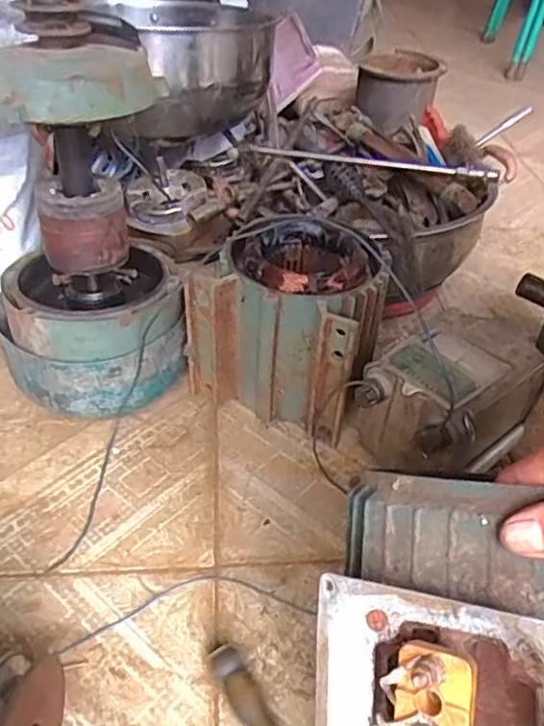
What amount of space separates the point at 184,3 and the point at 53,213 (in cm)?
58.2

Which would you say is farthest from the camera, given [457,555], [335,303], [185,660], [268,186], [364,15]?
[364,15]

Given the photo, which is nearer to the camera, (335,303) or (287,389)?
(335,303)

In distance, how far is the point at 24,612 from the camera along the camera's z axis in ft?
1.59

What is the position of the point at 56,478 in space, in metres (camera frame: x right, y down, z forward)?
(-0.205, 0.111, 0.588)

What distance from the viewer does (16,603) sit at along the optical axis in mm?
491

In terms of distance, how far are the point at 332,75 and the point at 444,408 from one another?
0.87 m

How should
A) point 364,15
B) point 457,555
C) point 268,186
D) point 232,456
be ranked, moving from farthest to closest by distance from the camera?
point 364,15
point 268,186
point 232,456
point 457,555

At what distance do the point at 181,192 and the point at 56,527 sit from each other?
1.666 feet

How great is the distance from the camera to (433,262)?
2.380 feet

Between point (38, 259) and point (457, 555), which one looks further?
point (38, 259)

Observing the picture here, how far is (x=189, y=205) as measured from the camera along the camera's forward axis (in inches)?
33.31

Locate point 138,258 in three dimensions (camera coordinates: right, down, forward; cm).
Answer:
(-14.3, -11.1, 67.8)

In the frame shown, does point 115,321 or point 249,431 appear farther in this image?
point 249,431

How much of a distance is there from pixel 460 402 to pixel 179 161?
0.61 meters

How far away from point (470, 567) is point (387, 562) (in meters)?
0.04

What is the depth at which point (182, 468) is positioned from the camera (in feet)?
1.99

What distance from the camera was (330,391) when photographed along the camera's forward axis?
1.909ft

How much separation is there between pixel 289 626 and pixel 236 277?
30.7cm

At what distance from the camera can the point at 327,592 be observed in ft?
0.93

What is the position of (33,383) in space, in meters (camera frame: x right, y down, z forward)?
(-0.235, 0.021, 0.616)

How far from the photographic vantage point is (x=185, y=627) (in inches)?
18.93

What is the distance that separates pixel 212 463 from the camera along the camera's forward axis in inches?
23.99
